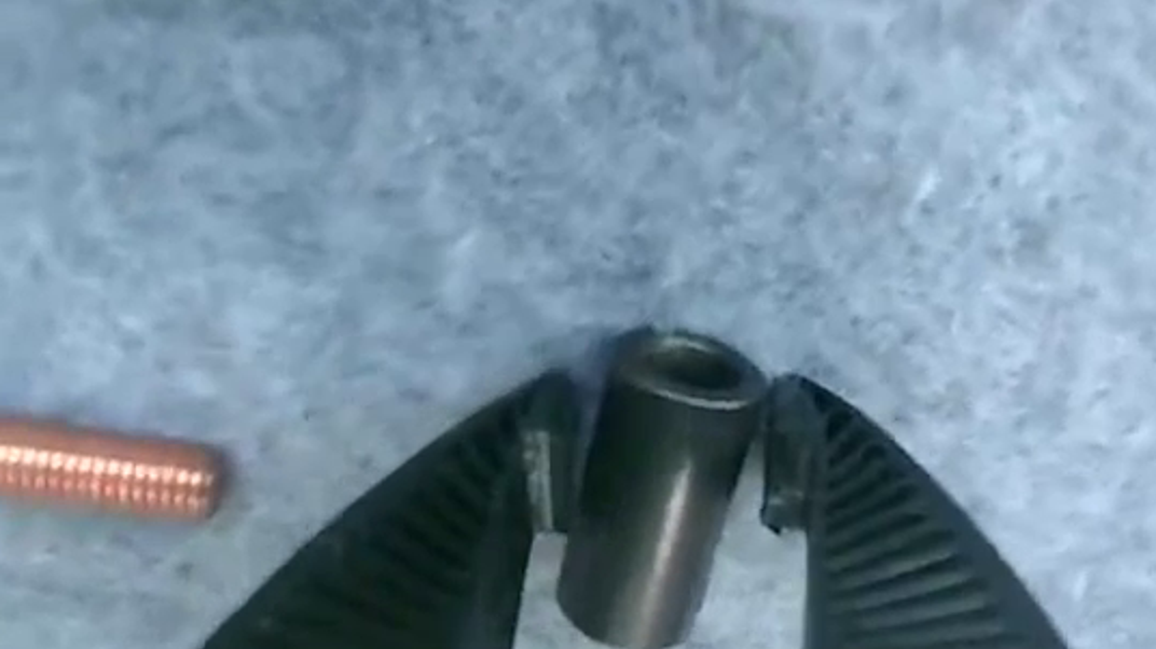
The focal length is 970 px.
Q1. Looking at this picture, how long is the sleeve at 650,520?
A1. Around 3.9 cm, longest side.

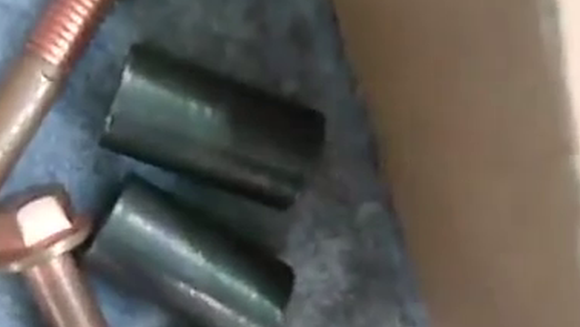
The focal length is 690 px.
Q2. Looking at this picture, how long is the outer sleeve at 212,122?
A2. Around 3.6 cm, longest side.

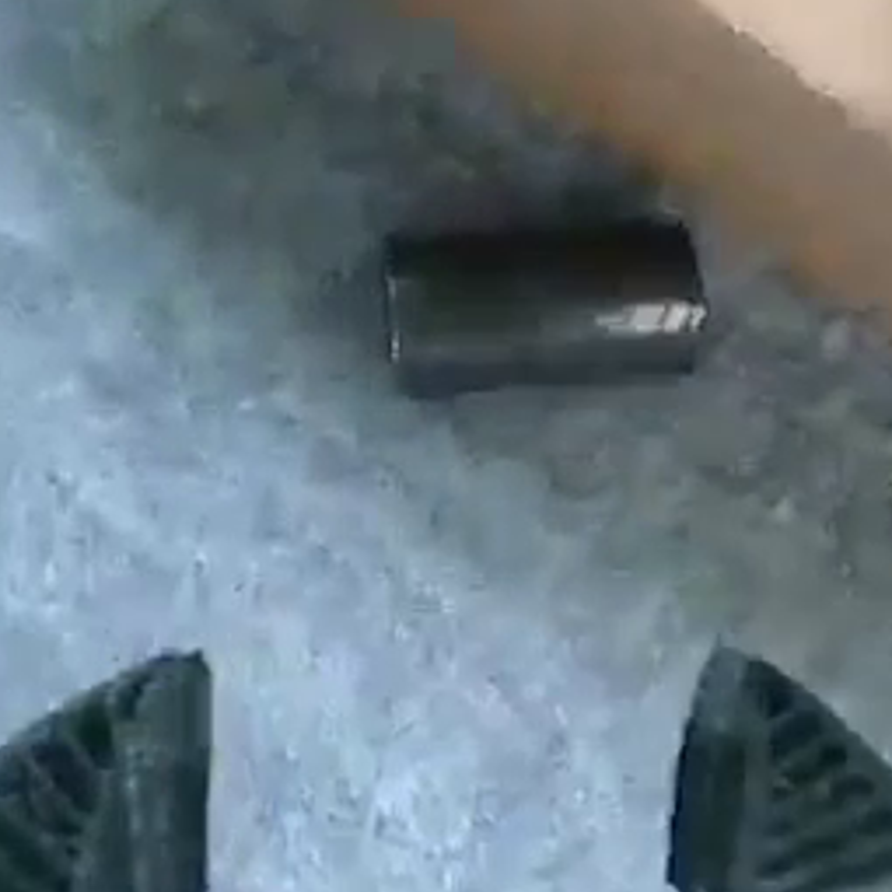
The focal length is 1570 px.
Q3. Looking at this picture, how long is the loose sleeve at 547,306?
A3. Around 3.7 cm, longest side.

